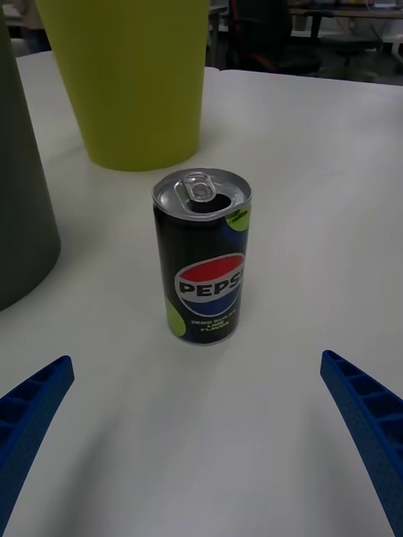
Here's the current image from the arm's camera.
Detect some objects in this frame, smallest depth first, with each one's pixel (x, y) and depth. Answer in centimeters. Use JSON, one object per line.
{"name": "black Pepsi can", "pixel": [201, 216], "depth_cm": 15.7}
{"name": "dark gray container", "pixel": [30, 245], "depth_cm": 25.0}
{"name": "yellow-green bucket", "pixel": [132, 71], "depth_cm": 33.4}
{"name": "black office chair", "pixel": [259, 31], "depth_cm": 238.4}
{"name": "black office chair", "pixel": [345, 45], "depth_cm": 342.1}

